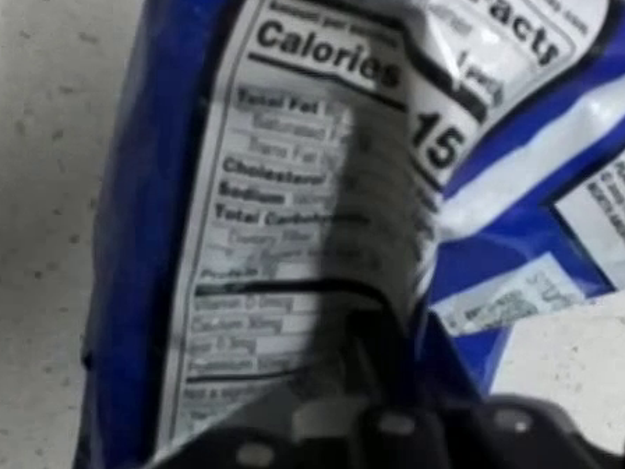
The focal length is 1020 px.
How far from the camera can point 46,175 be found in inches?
10.40

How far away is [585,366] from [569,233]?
15.9 cm

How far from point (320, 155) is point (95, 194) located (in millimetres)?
132

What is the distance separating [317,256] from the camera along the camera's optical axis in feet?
0.51

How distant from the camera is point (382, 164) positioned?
0.495 feet

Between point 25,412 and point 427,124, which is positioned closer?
point 427,124

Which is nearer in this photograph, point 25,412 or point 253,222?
point 253,222

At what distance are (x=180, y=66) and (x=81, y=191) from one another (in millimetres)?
129

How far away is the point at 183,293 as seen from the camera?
0.16 meters

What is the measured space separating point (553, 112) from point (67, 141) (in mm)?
147

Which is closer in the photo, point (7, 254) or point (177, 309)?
point (177, 309)

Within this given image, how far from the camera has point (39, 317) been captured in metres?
0.28

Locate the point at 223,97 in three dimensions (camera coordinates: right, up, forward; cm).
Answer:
(-1.3, 2.0, 14.6)

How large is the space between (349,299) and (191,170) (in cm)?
3.2

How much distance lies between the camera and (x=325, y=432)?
12.8 centimetres

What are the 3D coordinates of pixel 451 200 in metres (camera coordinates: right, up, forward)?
(0.020, 0.005, 0.156)

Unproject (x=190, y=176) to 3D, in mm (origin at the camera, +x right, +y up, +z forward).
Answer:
(-18, 9, 150)

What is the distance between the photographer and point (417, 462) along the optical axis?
113 millimetres

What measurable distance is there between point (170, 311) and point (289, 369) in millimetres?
21

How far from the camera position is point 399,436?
0.12 m

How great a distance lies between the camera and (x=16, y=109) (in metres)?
0.26
